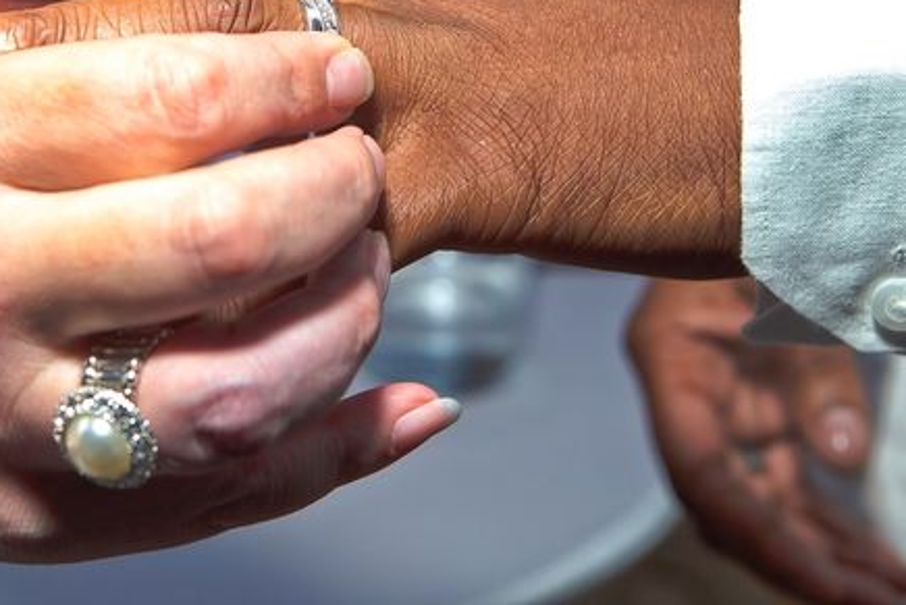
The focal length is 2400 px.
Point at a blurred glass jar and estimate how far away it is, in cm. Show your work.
Pixel: (456, 321)
Edges: (368, 371), (537, 273)
Apparent size = √((537 − 368)² + (371 − 273)²) = 195 px
Physical size ≈ 6.4 cm
Depth = focal length × physical size ÷ apparent size = 2400 × 6.4 ÷ 195 = 78.8 cm
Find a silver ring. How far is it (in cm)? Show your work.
Pixel: (109, 416)
Edges: (100, 485), (119, 333)
Apparent size = √((119 − 100)² + (485 − 333)²) = 153 px
Physical size ≈ 2.7 cm
Depth = focal length × physical size ÷ apparent size = 2400 × 2.7 ÷ 153 = 42.4 cm
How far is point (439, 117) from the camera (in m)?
0.50
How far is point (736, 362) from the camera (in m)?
0.71
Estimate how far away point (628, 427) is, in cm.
78.6
